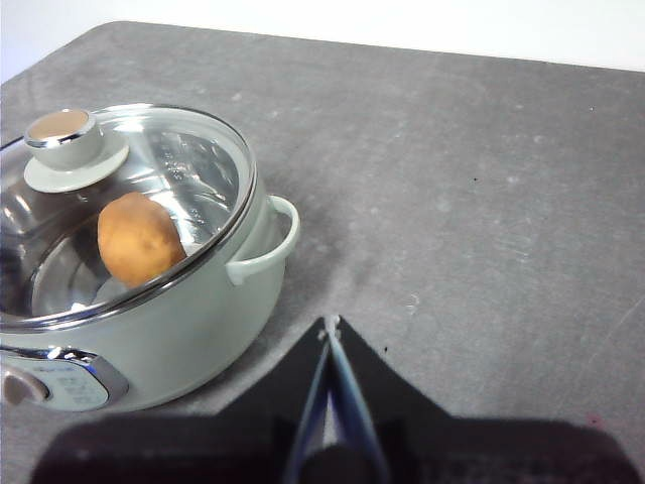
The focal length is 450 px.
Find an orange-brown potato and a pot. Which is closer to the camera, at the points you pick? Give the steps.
Orange-brown potato: at (139, 246), depth ~ 35.1 cm
Pot: at (91, 343), depth ~ 27.4 cm
Comparison: 27.4 < 35.1
Answer: pot
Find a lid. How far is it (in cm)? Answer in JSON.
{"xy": [77, 160], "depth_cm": 29.5}
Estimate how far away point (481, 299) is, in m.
0.41
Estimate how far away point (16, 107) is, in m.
0.72
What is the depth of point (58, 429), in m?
0.36
